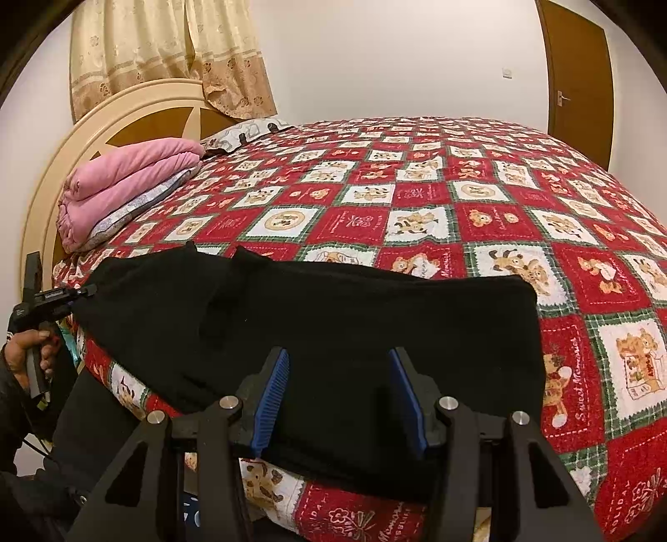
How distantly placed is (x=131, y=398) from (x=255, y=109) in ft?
6.122

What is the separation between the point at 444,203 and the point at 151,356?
0.382m

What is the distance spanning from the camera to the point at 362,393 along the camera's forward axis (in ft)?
0.442

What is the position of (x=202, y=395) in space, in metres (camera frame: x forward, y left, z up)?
(0.156, 0.097, -0.079)

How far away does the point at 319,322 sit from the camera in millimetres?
175

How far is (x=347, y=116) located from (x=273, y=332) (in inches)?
94.38

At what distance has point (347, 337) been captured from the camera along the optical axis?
16.2 cm

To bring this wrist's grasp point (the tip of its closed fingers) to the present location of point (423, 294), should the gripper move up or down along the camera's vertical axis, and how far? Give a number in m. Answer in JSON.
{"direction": "up", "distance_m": 0.031}

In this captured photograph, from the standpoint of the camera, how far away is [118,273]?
289 mm

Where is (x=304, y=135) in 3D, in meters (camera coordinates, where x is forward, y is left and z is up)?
(0.949, 0.135, 0.645)

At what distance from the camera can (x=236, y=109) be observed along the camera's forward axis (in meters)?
1.284

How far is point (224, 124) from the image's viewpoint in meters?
1.267

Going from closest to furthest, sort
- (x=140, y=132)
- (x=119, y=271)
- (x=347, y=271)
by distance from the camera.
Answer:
1. (x=347, y=271)
2. (x=119, y=271)
3. (x=140, y=132)

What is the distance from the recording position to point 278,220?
0.329 metres

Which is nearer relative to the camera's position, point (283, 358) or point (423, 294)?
point (283, 358)

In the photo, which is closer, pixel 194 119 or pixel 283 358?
pixel 283 358

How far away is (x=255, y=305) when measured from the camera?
0.645ft

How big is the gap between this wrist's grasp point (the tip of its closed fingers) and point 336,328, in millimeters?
40

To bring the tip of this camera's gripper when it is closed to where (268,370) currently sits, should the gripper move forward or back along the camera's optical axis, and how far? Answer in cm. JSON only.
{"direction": "back", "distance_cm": 3.2}

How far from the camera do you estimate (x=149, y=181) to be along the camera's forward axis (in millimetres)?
593

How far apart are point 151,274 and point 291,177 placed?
330mm

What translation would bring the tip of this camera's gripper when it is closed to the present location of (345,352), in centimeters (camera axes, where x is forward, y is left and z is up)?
(2.6, -0.5, -0.4)

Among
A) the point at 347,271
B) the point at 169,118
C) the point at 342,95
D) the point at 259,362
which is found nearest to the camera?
the point at 259,362

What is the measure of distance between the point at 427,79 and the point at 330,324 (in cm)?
238.6

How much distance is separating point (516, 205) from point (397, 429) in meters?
0.307

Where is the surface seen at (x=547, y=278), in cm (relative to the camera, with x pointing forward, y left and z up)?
(15.8, -17.5, 0.7)

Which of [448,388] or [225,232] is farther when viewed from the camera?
[225,232]
